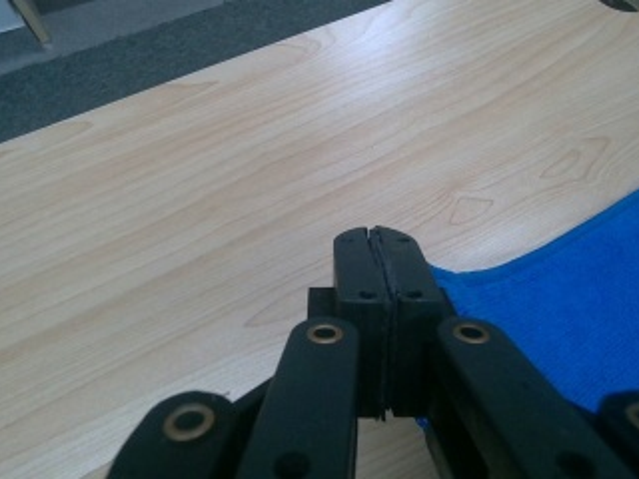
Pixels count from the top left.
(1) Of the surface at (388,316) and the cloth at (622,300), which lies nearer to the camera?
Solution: surface at (388,316)
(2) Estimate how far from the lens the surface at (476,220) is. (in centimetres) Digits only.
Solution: 24.5
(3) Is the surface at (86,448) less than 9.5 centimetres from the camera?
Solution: No
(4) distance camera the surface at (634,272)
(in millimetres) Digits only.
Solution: 228
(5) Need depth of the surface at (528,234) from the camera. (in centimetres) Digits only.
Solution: 24.1
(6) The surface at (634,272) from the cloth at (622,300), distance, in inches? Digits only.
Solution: 0.8
